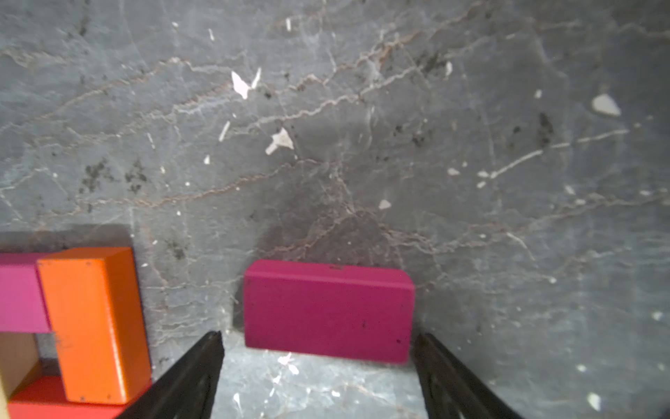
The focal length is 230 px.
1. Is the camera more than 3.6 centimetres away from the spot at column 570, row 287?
Yes
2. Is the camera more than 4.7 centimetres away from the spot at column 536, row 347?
Yes
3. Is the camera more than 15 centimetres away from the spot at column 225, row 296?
No
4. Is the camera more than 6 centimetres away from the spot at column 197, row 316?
Yes
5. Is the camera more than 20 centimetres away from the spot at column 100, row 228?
No
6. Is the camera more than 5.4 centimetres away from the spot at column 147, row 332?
Yes
